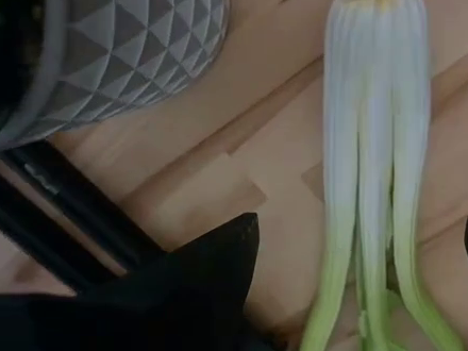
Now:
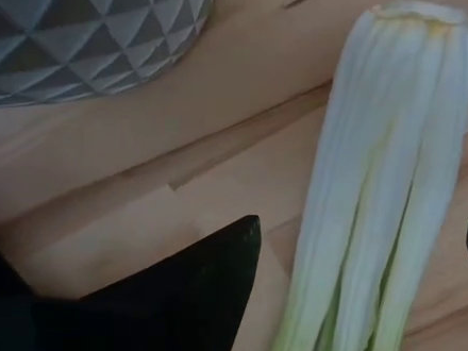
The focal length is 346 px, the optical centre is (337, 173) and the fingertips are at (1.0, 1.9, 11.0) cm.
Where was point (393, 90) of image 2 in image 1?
[362, 56]
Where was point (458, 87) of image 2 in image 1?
[410, 42]
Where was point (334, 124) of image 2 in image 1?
[329, 91]
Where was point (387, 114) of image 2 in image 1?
[362, 74]
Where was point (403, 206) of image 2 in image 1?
[391, 140]
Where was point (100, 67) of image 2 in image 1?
[169, 78]
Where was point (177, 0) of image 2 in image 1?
[205, 21]
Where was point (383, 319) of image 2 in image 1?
[396, 224]
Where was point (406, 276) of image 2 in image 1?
[407, 190]
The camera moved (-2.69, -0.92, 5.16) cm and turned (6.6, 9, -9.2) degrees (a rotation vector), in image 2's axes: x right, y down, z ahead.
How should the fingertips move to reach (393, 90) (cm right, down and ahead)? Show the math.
Match in image 1: (362, 56)
Lens distortion: small
Without the rotation = (362, 56) rotated by (-6.6, -9, 9.2) degrees = (322, 100)
Disparity in x = 322 − 393 = -71 px
Pixels from centre = 322 − 337 = -15 px
Depth = (focal length × move right − pixels from centre × move ahead) / disparity = (346 × (-2.69) − (-15) × 5.16) / (-71) = (-930.74 − (-77.4)) / (-71) = -853.34 / (-71) = 12.0 cm
Right of the camera = (x − centre x) × depth / focal length = (393 − 337) × 12.0 / 346 = 1.9 cm
Down from the camera = (y − centre y) × depth / focal length = (90 − 173) × 12.0 / 346 = -2.9 cm
From the fingertips = (right, down, depth) − fingertips = (1.9, -2.9, 12.0) − (1.0, 1.9, 11.0) = (0.9, -4.8, 1.0) cm
Between the fingers? no
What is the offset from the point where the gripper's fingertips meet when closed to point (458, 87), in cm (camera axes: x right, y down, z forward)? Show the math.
Match in image 1: (410, 42)
Lens distortion: small
Without the rotation = (410, 42) rotated by (-6.6, -9, 9.2) degrees = (369, 96)
Disparity in x = 369 − 458 = -89 px
Pixels from centre = 369 − 337 = 32 px
Depth = (focal length × move right − pixels from centre × move ahead) / disparity = (346 × (-2.69) − 32 × 5.16) / (-89) = (-930.74 − 165.12) / (-89) = -1095.86 / (-89) = 12.3 cm
Right of the camera = (x − centre x) × depth / focal length = (458 − 337) × 12.3 / 346 = 4.3 cm
Down from the camera = (y − centre y) × depth / focal length = (87 − 173) × 12.3 / 346 = -3.1 cm
From the fingertips = (right, down, depth) − fingertips = (4.3, -3.1, 12.3) − (1.0, 1.9, 11.0) = (3.3, -5.0, 1.3) cm
Between the fingers? no
